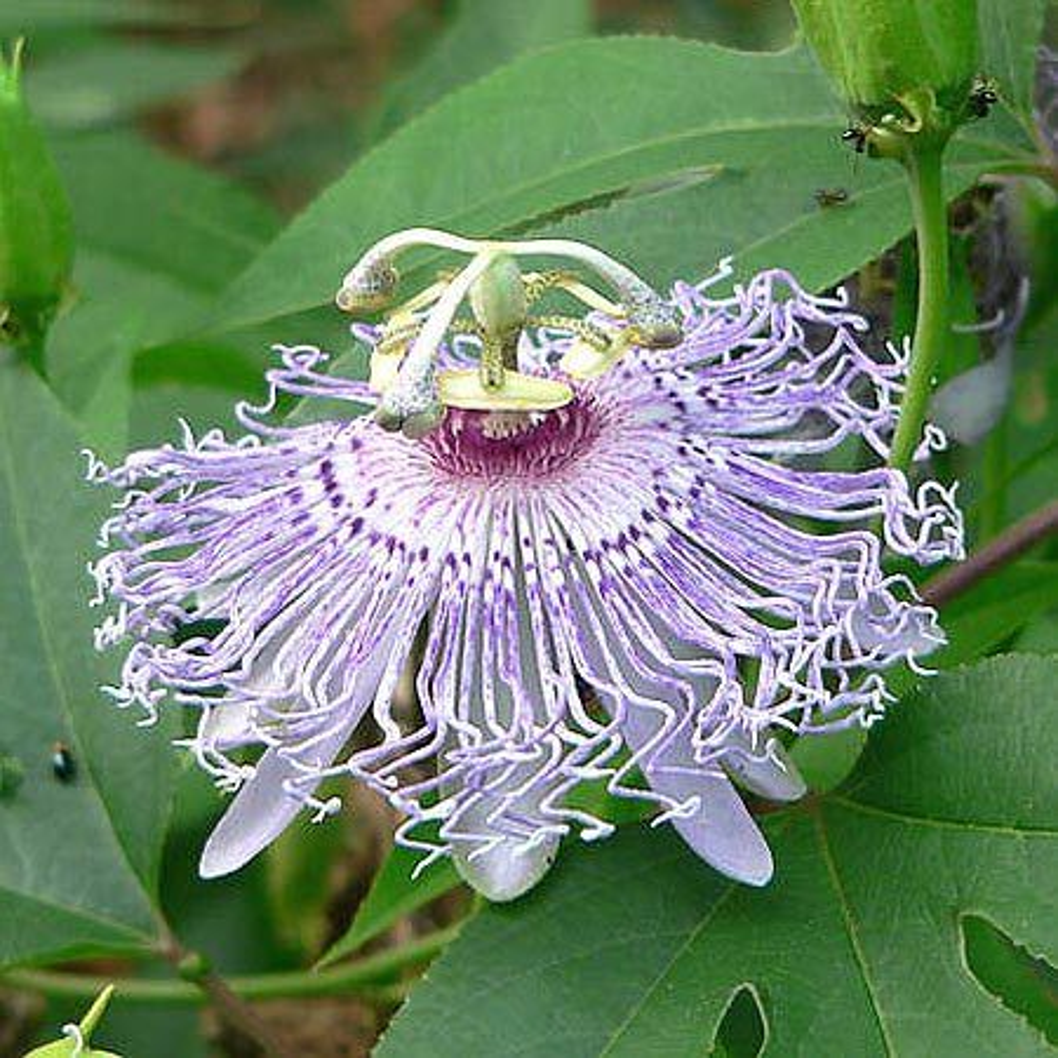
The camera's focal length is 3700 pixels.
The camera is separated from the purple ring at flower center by 298 mm.
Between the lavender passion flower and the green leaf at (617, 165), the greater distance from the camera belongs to the green leaf.
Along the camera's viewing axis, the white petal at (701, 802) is 287 mm out.
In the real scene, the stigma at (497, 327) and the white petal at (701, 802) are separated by 40 mm, point to point.
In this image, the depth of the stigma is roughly 288 mm.
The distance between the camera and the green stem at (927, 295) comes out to 296 mm.
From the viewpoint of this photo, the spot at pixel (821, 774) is 312 mm away.
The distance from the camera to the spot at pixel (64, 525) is 326 mm.
